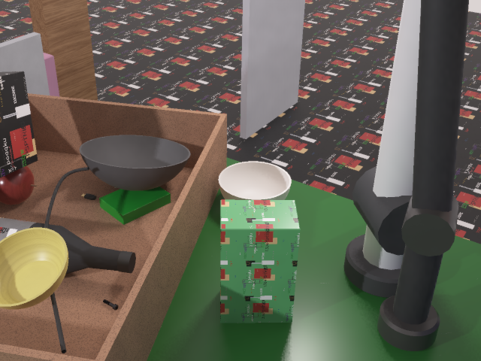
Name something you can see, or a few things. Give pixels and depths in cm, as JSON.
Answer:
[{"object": "box", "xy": [134, 203], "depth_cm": 104.2}]

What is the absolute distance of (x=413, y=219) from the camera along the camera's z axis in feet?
2.328

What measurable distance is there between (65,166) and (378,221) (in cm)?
63.1

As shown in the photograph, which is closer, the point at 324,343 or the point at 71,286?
the point at 324,343

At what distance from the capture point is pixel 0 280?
77.1 cm

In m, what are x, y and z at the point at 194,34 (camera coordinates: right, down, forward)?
(-0.318, -0.999, 4.255)

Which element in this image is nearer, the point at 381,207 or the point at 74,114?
the point at 381,207

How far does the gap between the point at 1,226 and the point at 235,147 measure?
2.050 metres

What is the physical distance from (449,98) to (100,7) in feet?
14.765

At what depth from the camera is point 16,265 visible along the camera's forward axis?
0.788m

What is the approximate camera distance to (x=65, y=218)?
1.036 m

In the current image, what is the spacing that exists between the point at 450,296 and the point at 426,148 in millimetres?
318

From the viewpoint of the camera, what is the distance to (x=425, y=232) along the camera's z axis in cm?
71.2

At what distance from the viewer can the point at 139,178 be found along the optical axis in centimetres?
99.7

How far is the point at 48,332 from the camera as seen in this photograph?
817 mm

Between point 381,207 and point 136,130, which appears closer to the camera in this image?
point 381,207

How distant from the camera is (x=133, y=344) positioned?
718 mm

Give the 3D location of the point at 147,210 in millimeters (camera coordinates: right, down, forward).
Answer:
(-157, 50, 1048)
